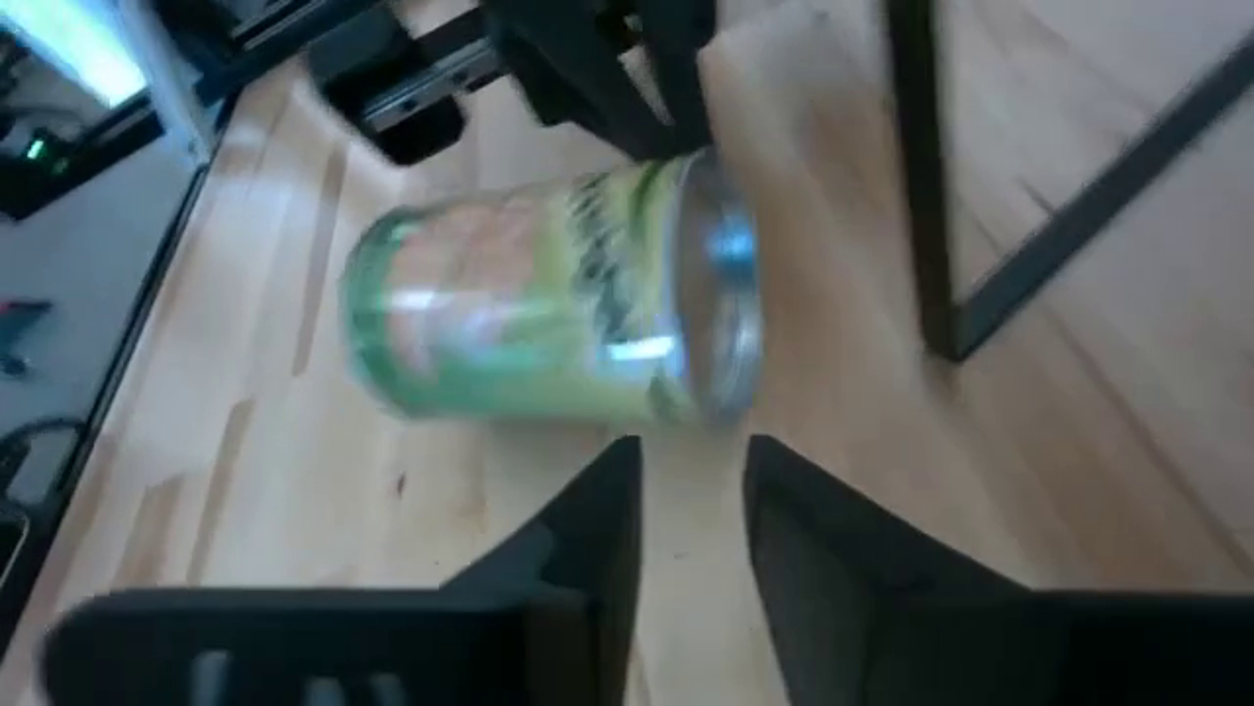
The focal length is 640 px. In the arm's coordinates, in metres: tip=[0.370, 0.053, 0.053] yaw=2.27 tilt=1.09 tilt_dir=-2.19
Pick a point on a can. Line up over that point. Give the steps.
Can: at (551, 295)
Spot straight below the gripper: (787, 577)
Offset right in the image ≈ -0.027 m
Offset up in the image ≈ 0.042 m
Image right, in the arm's axes = (cos(yaw), sin(yaw)) = (cos(2.27), sin(2.27)) = (-0.644, 0.765)
Image up, in the arm's axes = (-sin(yaw), cos(yaw)) = (-0.765, -0.644)
Move = offset right × image right + offset up × image up = -0.027 × (-0.644, 0.765) + 0.042 × (-0.765, -0.644) = (-0.015, -0.048) m
Goal = tip + move = (0.370, 0.053) + (-0.015, -0.048) = (0.355, 0.005) m
Length of the move = √((-0.015)² + (-0.048)²) = 0.050 m
Lined up before moving (within 0.02 m)? 0.050 ≥ 0.02, so no
